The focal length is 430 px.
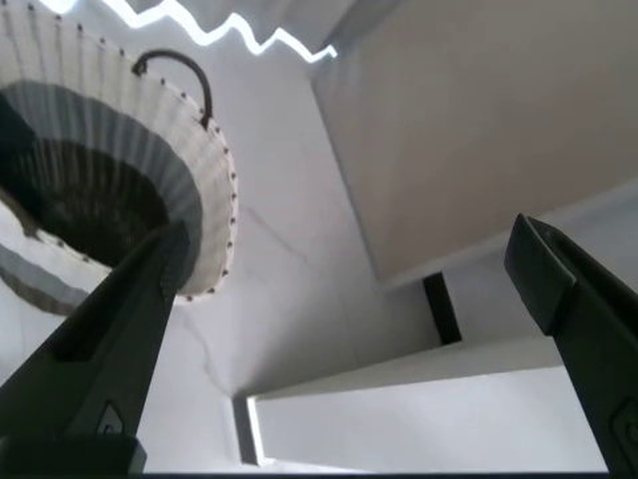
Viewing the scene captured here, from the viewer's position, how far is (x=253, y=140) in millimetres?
1329

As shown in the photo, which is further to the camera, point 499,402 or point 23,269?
point 23,269

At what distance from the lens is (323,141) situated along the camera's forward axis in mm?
1496

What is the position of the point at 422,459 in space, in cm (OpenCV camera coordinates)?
(14.0, 30.1, 58.9)

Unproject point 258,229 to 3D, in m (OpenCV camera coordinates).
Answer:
(-0.176, -0.030, 1.239)

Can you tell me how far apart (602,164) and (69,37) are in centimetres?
108.3

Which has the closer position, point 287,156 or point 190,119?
point 190,119

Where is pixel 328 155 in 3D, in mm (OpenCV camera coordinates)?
(32, -295, 1501)

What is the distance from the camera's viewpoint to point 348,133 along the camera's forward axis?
1494 mm

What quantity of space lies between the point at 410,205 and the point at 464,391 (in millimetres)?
858

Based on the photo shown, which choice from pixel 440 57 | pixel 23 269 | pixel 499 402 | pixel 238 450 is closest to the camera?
pixel 499 402

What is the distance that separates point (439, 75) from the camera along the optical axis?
124.3 cm

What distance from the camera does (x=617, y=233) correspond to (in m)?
0.997

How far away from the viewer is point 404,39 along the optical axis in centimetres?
131.9

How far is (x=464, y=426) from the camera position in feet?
1.771

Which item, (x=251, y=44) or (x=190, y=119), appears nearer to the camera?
(x=190, y=119)

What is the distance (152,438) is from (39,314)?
0.352 meters

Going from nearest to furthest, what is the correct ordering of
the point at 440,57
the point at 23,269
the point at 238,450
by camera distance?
the point at 23,269, the point at 238,450, the point at 440,57

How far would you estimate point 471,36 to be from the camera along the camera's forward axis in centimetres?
116.7

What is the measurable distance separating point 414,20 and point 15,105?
3.513 feet

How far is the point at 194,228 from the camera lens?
2.696 feet

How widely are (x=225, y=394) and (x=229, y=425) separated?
71mm

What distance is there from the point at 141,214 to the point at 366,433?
680mm
